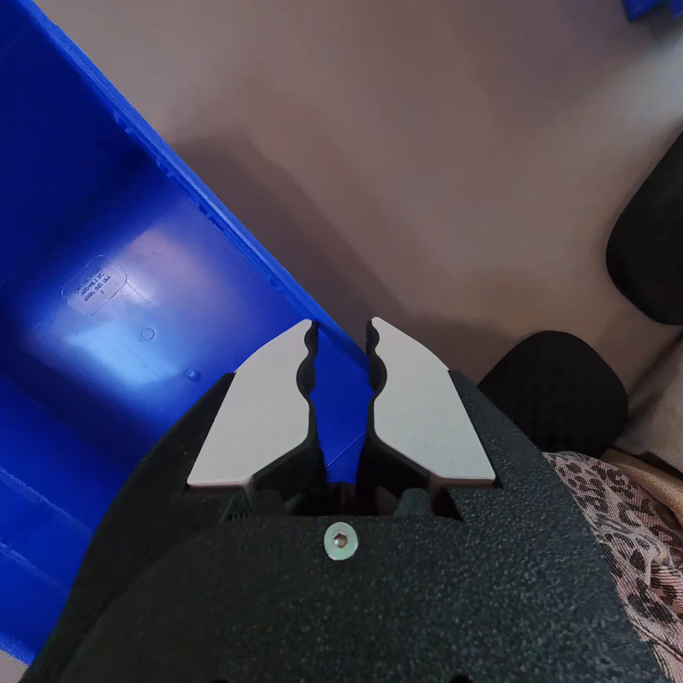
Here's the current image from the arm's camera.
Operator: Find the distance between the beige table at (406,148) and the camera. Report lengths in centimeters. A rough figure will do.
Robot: 21 cm
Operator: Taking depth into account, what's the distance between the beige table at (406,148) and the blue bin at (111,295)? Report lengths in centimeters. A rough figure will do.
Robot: 24 cm
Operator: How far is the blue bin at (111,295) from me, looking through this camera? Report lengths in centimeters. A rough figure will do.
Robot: 20 cm
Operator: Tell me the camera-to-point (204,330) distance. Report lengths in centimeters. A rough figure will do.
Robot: 22 cm
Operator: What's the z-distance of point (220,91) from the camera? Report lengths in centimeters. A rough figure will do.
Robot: 19 cm
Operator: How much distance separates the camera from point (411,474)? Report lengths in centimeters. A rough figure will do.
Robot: 7 cm
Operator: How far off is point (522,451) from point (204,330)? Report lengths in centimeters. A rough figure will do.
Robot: 21 cm
